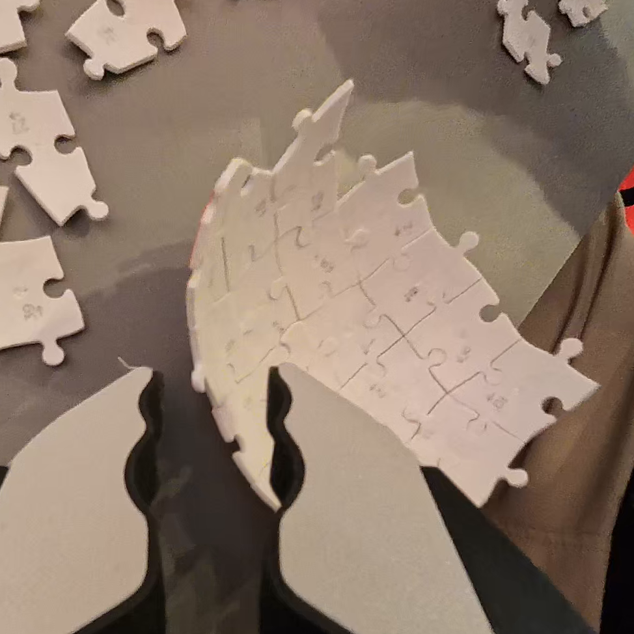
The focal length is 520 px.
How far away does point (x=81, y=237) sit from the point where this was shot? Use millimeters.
~146 mm
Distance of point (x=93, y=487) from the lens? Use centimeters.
~7.9 cm
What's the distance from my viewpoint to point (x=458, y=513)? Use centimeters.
~8.5 cm
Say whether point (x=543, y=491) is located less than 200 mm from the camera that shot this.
Nope
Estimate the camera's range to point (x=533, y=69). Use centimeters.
~27.0 cm
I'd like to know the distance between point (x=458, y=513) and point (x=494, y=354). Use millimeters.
~103 mm
